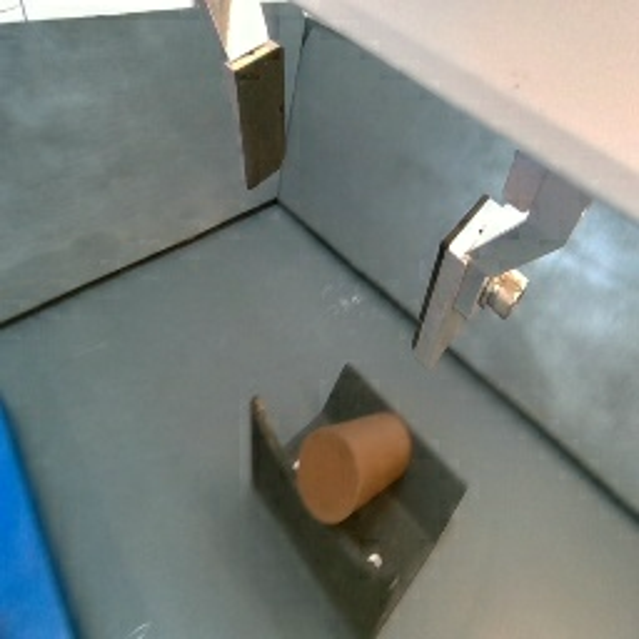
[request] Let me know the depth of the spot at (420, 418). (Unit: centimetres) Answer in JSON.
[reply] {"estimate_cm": 35.9}
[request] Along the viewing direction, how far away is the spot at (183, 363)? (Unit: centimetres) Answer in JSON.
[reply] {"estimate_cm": 37.0}
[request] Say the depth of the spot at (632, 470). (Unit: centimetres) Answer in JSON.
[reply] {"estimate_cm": 32.1}
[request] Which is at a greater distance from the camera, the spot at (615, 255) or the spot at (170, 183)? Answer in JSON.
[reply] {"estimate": "spot at (170, 183)"}
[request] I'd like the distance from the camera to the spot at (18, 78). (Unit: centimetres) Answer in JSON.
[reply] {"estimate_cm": 38.7}
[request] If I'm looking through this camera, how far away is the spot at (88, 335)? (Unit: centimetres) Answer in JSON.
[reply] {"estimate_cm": 37.9}
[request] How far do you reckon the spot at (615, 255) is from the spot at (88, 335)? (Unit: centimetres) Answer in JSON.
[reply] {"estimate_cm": 50.0}
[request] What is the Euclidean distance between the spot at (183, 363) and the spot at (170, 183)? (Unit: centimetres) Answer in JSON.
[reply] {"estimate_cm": 18.8}
